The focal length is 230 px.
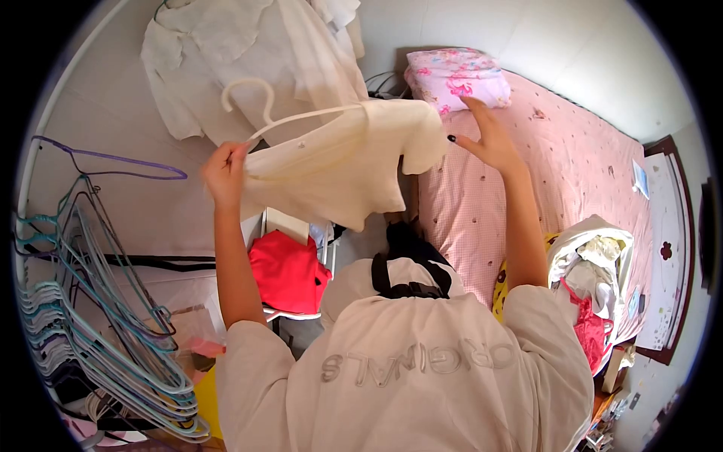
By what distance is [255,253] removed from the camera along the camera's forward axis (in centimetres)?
91.6

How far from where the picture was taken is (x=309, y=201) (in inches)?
18.11

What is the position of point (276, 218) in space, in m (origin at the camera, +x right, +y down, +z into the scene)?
(-0.418, -0.087, 1.061)

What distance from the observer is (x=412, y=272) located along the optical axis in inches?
16.56

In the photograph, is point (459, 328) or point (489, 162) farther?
point (489, 162)

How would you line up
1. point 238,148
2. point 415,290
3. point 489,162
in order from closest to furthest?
point 238,148 → point 489,162 → point 415,290

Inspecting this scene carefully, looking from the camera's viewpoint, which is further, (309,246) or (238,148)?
(309,246)

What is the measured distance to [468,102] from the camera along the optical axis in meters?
0.290

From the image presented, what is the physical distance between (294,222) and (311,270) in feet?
0.841

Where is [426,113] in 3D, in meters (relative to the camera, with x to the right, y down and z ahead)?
(0.088, -0.170, 0.282)

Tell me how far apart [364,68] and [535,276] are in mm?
1309

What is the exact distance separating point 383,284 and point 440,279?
0.110 meters

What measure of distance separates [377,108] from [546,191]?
0.878 m

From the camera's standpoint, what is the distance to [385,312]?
0.267 meters

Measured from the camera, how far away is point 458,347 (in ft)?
0.613

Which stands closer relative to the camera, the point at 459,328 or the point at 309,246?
the point at 459,328

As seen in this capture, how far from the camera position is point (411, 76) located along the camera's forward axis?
0.804 m

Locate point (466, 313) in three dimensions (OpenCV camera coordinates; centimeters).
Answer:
(11.4, 8.5, 22.8)

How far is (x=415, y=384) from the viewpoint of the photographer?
15.3cm

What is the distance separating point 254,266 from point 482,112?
936 millimetres

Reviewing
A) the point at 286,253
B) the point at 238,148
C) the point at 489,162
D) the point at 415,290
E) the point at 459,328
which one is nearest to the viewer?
the point at 459,328

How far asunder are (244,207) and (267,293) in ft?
1.649

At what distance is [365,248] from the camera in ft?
4.403
